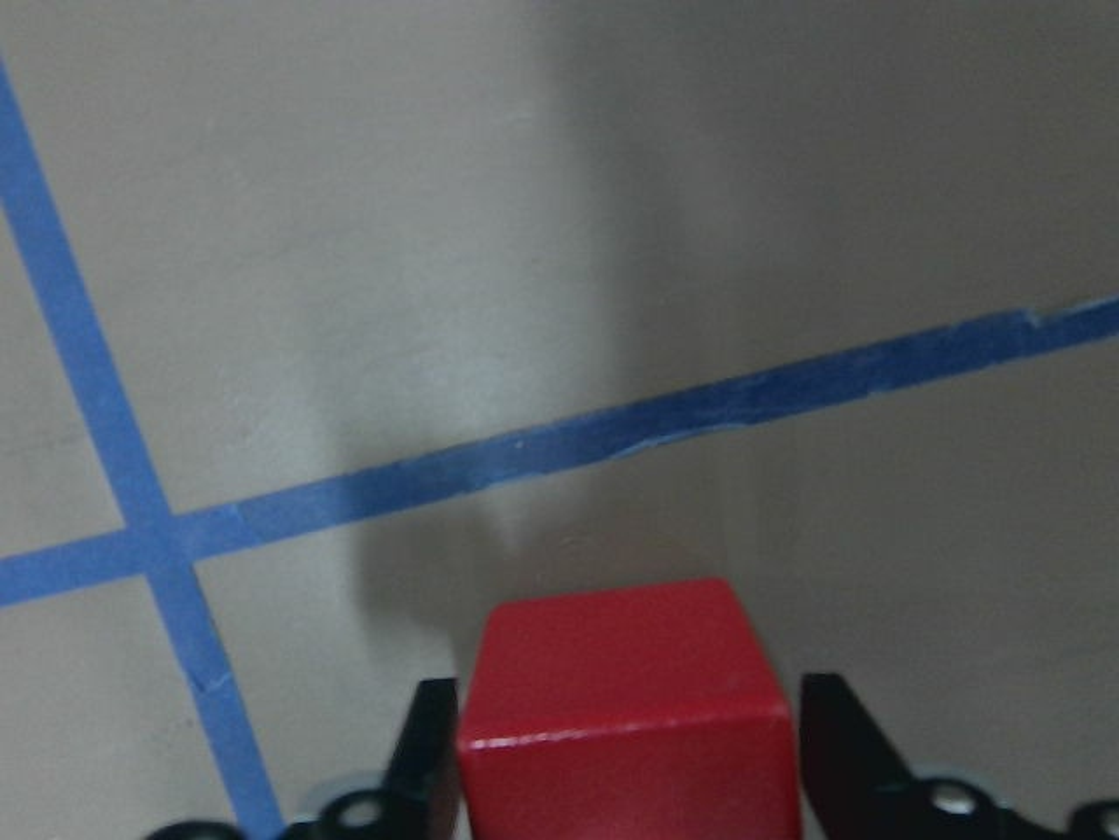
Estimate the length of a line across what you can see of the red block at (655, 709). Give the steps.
True size ~ 4.8 cm
Edges: (465, 709), (787, 709)
Apparent size = 787 - 465 = 322 px
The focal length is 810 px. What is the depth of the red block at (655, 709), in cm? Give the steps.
Distance from the camera = focal length * true size / apparent size = 810 * 4.8 / 322 = 12.1 cm
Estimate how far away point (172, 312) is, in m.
0.15
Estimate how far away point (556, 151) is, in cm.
14.8
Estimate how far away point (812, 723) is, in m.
0.14
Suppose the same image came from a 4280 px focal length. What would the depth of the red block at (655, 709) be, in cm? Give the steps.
Distance from the camera = focal length * true size / apparent size = 4280 * 4.8 / 322 = 63.8 cm
